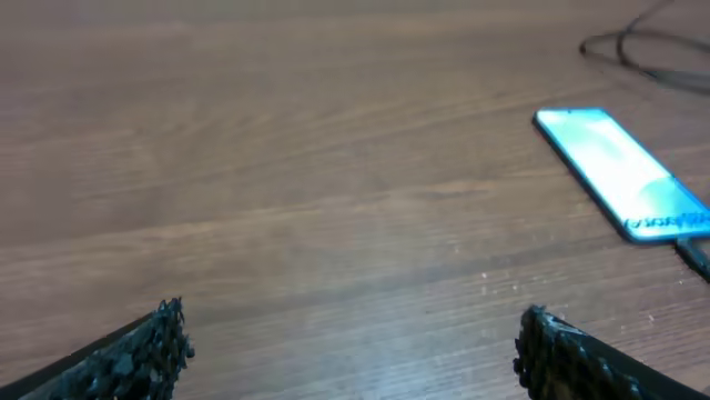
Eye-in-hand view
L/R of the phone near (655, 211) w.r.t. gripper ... right
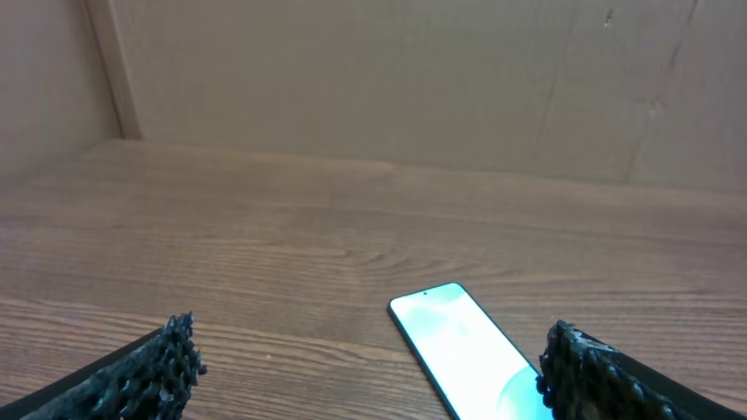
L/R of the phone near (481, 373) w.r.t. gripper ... right
